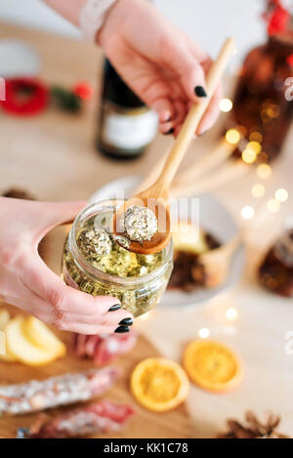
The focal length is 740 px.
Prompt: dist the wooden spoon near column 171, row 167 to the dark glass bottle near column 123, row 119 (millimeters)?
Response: 274 mm

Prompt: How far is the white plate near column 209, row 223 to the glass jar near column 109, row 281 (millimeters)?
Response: 340 mm

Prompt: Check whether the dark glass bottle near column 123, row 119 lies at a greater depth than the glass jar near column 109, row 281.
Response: yes

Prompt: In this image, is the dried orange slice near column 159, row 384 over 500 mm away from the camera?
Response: yes

